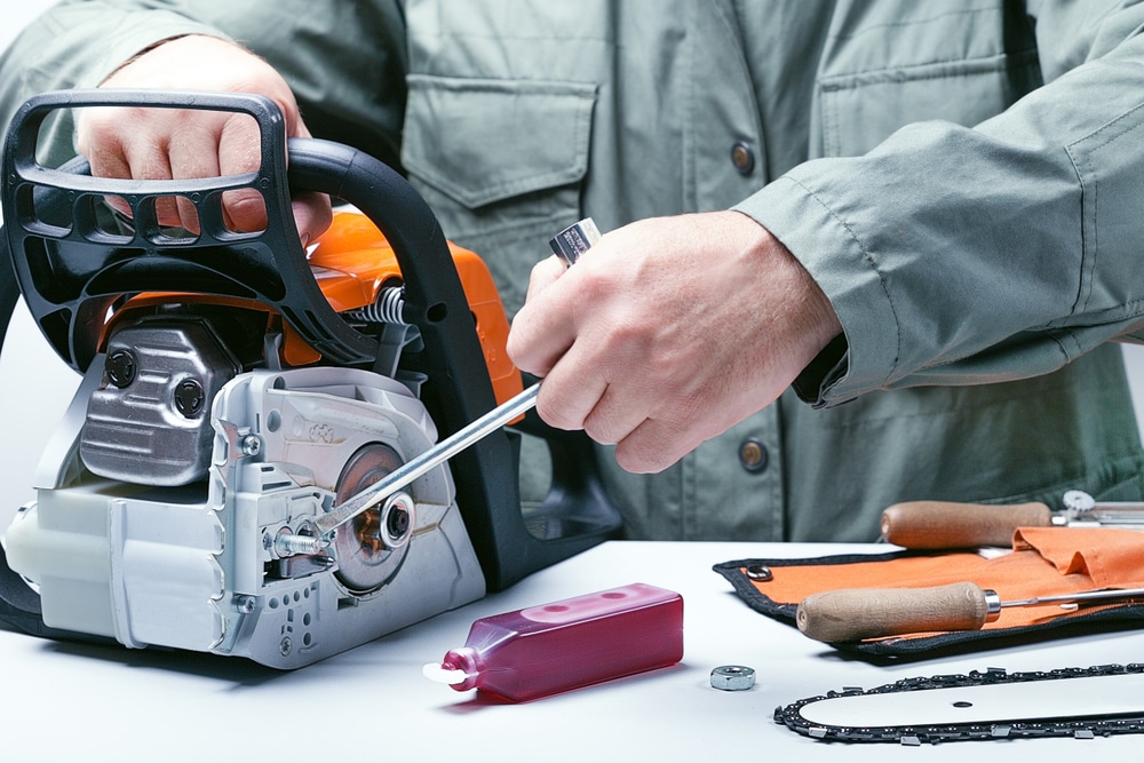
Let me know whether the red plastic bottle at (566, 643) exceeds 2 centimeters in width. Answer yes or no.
yes
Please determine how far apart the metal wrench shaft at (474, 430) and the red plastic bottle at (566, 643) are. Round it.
roughly 9 centimeters
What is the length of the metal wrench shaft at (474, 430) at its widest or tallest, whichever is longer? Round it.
roughly 16 centimeters
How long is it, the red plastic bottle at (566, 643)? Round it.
roughly 10 centimeters
